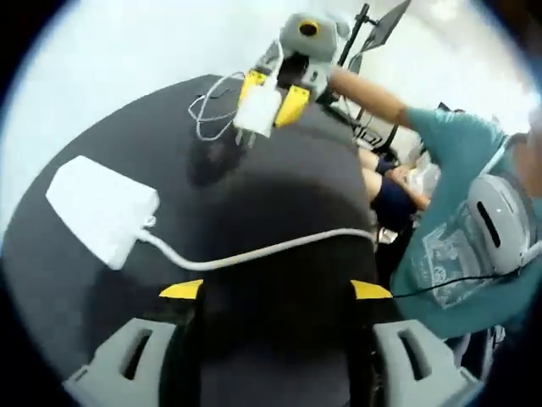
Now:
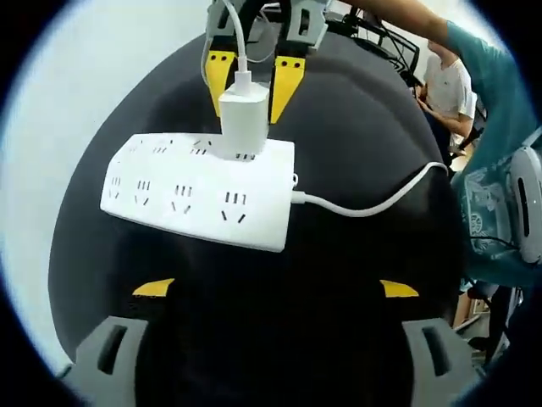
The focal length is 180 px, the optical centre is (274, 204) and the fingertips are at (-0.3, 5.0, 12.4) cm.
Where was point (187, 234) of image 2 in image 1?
[75, 233]
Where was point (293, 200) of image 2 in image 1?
[138, 236]
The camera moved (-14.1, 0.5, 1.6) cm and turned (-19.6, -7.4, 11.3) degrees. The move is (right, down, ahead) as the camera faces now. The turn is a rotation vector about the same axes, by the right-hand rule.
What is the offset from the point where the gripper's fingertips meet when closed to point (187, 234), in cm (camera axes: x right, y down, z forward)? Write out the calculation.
In image 1: (75, 233)
Lens distortion: too large to triangulate
Depth: about 13.3 cm
Right of the camera: about -7.1 cm
Down from the camera: about 2.5 cm
From the fingertips = (right, down, depth) - fingertips = (-7.1, 2.5, 13.3) - (-0.3, 5.0, 12.4) = (-6.8, -2.5, 0.9) cm
Between the fingers? no
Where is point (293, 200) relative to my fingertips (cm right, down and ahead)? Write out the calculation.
In image 1: (138, 236)
Lens distortion: too large to triangulate
Depth: about 16.5 cm
Right of the camera = (x - centre x) * depth / focal length = (293 - 274) * 16.5 / 180 = 1.7 cm
Down from the camera = (y - centre y) * depth / focal length = (200 - 204) * 16.5 / 180 = -0.4 cm
From the fingertips = (right, down, depth) - fingertips = (1.7, -0.4, 16.5) - (-0.3, 5.0, 12.4) = (2.0, -5.4, 4.1) cm
Between the fingers? no
